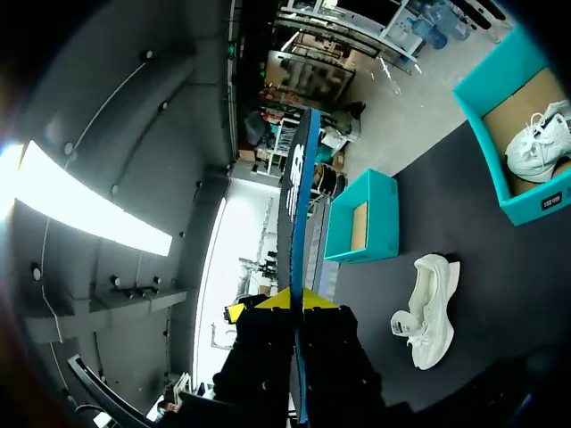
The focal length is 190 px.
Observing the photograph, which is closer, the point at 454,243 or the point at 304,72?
the point at 454,243

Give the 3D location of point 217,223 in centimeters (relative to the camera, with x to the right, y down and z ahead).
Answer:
(-219.1, 9.9, 478.3)

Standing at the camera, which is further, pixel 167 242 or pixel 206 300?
pixel 206 300

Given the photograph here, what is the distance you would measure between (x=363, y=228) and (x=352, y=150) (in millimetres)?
2834

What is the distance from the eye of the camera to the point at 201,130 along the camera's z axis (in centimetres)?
361.7

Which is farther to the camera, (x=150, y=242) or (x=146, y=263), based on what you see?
(x=146, y=263)

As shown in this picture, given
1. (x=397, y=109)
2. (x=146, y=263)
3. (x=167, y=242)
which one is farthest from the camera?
(x=146, y=263)

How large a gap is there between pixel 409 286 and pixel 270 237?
403.2 centimetres

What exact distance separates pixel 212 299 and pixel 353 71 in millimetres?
7217

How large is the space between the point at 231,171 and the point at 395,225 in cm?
535.5

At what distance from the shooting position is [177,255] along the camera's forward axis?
4.123 meters

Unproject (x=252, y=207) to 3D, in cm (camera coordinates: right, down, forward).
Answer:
(-124.8, -34.6, 512.0)

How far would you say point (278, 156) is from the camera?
186.87 inches

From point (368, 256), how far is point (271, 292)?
13.764 feet

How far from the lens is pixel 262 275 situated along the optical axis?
415.0 centimetres

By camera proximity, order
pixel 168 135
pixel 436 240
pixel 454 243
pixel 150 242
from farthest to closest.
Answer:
pixel 168 135, pixel 150 242, pixel 436 240, pixel 454 243

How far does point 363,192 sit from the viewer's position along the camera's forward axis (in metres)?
0.789

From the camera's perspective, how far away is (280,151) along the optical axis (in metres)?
4.053

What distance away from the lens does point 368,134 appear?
2680 mm

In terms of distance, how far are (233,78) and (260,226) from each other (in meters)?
3.735

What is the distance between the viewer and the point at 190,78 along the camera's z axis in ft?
7.168

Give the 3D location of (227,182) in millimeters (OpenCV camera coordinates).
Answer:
(-2039, -1093, 5146)

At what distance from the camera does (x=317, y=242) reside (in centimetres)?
155.3
